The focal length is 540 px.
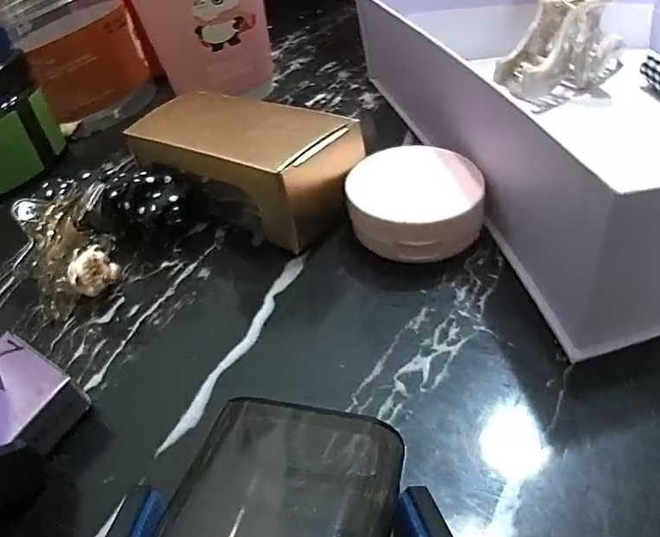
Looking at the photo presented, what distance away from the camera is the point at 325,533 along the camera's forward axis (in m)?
0.083

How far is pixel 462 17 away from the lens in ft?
0.955

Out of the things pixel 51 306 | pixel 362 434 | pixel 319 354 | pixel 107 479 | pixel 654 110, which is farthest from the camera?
pixel 654 110

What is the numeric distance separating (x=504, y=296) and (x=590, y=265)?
0.044m

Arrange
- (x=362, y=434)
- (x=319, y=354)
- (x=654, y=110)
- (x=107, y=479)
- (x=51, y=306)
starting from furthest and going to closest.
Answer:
(x=654, y=110) → (x=51, y=306) → (x=319, y=354) → (x=107, y=479) → (x=362, y=434)

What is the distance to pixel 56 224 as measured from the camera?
193 mm

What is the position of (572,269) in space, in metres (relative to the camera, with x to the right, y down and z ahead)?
(0.068, -0.002, 0.140)

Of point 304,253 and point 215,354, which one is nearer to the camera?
point 215,354

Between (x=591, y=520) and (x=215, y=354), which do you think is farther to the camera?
(x=215, y=354)

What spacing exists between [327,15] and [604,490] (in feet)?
1.421

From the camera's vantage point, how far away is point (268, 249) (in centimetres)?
20.6

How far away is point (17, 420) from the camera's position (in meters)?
0.137

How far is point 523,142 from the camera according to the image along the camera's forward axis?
15.0cm

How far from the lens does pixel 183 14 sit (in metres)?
0.257

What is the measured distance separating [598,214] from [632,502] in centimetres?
7.3

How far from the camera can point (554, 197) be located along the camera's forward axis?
0.140m

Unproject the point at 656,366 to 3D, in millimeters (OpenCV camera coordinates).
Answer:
(102, 26, 141)

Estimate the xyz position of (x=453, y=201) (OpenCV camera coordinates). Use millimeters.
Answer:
(41, -23, 176)

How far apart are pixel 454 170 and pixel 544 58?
12.9cm

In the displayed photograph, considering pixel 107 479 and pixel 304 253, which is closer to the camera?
pixel 107 479

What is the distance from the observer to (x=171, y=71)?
11.42 inches

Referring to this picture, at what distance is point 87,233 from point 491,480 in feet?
0.571

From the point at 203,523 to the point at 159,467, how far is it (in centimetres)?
6.0
